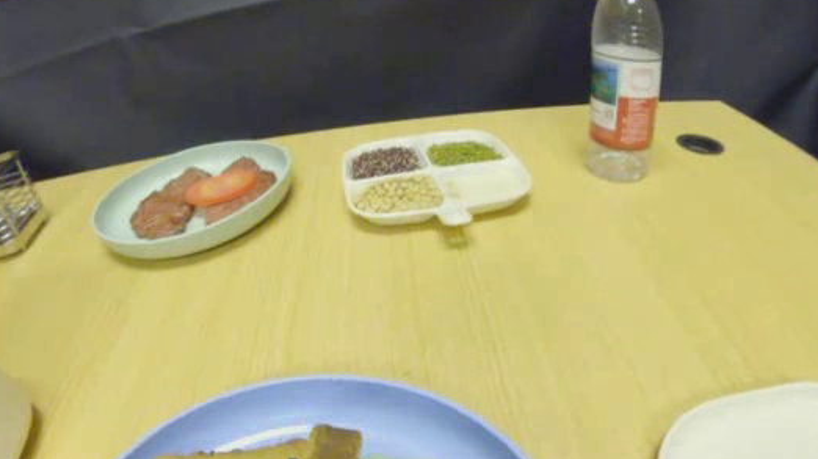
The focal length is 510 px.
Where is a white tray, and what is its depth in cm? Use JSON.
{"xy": [481, 187], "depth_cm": 40.8}
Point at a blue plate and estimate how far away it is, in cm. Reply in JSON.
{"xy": [412, 425], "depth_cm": 21.5}
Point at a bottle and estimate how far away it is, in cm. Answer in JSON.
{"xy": [627, 49], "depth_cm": 33.3}
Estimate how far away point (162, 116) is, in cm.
71.3
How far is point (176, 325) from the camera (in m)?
0.333
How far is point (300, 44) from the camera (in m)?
0.662
